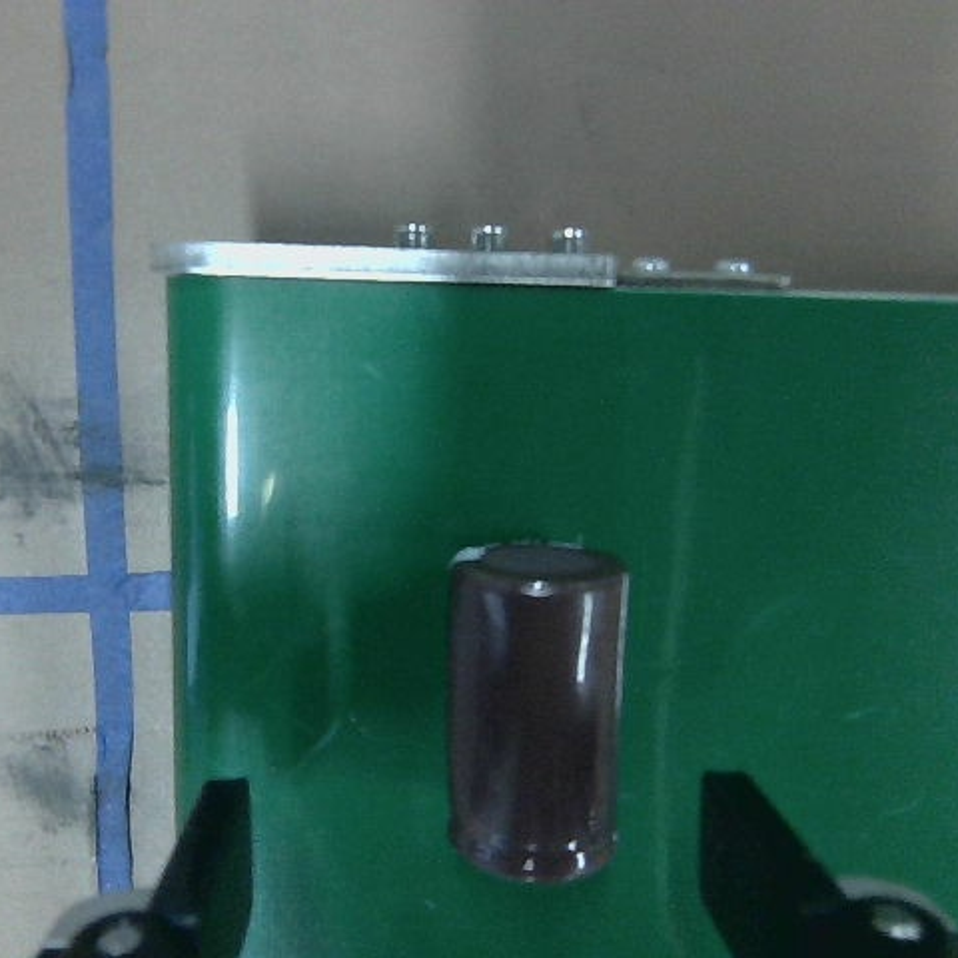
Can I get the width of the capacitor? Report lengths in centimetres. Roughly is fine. About 3 centimetres
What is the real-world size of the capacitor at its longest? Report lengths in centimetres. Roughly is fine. About 6 centimetres
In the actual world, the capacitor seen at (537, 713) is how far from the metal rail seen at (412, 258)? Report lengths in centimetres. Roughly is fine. About 8 centimetres
